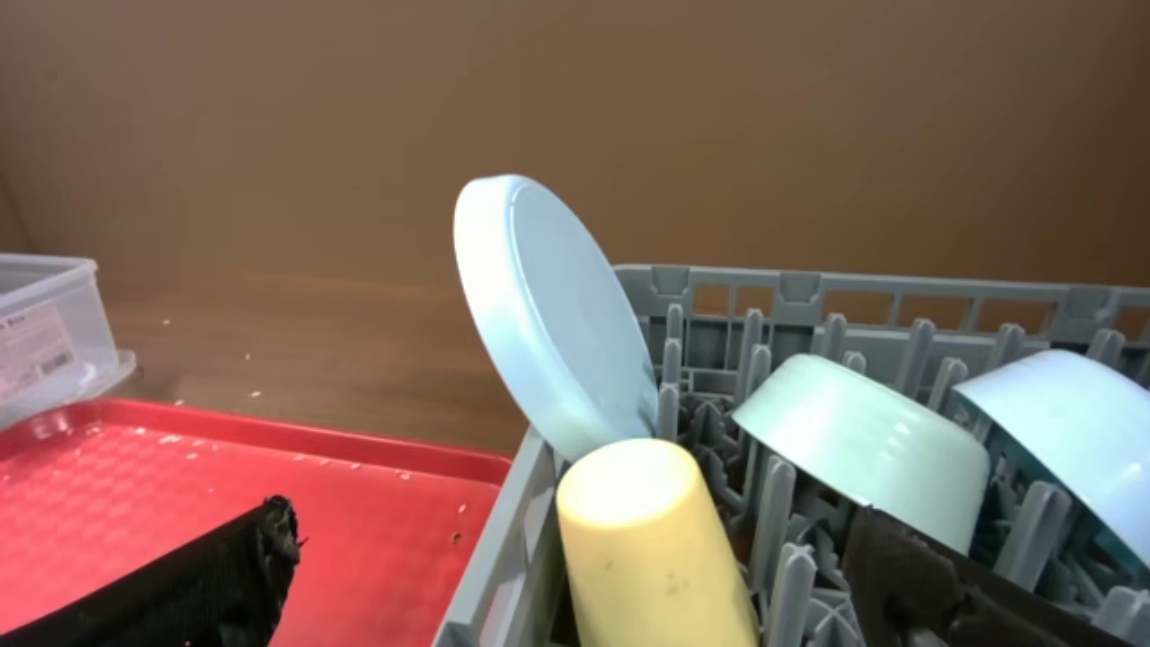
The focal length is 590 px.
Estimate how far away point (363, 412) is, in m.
0.46
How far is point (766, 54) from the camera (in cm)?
52.0
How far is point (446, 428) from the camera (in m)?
0.44
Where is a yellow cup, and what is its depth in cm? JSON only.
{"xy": [660, 595], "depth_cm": 20.6}
